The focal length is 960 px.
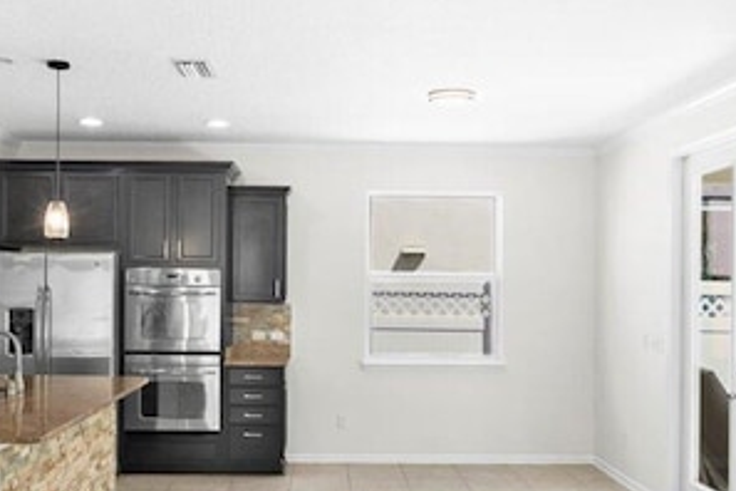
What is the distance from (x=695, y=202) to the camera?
617 cm

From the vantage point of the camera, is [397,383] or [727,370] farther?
[397,383]

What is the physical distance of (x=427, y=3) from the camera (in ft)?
13.6

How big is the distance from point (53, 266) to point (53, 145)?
1222 millimetres

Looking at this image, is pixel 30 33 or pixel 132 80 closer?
pixel 30 33

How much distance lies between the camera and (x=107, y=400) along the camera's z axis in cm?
424

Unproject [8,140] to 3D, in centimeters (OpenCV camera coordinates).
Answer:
(-278, -83, 727)

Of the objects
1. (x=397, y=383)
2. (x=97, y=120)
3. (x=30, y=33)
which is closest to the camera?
(x=30, y=33)

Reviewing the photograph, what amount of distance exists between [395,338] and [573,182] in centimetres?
187

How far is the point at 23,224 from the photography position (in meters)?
6.93

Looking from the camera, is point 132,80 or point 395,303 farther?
point 395,303

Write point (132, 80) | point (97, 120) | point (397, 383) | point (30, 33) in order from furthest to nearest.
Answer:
point (397, 383) > point (97, 120) > point (132, 80) > point (30, 33)

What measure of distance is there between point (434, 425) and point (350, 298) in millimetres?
1226

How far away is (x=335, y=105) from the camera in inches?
245

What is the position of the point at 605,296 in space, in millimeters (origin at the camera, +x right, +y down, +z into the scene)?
(1797, 410, 7715)

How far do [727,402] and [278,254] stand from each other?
3.28 metres

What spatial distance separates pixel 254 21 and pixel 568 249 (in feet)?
14.3

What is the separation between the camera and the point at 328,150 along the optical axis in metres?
7.81

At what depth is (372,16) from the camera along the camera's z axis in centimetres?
430

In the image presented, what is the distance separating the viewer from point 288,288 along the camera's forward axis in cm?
772

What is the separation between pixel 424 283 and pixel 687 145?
96.2 inches

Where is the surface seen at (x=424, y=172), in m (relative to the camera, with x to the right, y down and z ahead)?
(0.43, -0.57, 7.94)

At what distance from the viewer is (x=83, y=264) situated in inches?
265
